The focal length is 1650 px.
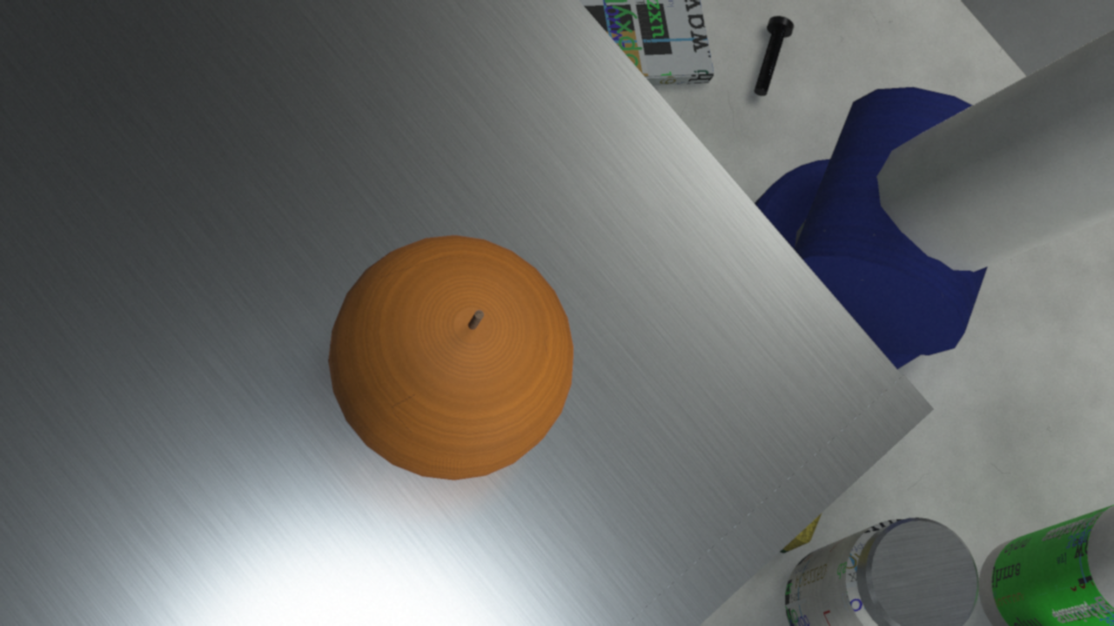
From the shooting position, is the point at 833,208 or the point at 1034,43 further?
the point at 1034,43

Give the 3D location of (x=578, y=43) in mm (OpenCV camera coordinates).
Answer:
(7, -91, 556)

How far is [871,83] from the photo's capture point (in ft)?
3.169

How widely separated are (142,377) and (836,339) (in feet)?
0.733

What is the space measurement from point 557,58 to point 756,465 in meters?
0.151

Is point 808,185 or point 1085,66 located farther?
point 808,185

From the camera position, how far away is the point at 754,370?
0.535 metres

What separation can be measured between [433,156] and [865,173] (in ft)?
1.087

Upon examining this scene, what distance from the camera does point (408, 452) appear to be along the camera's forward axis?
0.457 m

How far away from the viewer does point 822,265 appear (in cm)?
79.7

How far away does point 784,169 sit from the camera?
3.069 feet

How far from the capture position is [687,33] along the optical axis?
93.5 cm

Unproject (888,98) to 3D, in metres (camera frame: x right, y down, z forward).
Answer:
(0.165, -0.107, 0.821)

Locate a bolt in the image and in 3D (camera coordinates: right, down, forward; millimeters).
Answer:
[772, 53], at (123, -149, 943)

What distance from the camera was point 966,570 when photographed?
77.2 centimetres

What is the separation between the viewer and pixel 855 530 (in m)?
0.880

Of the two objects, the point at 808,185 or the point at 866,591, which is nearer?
the point at 866,591
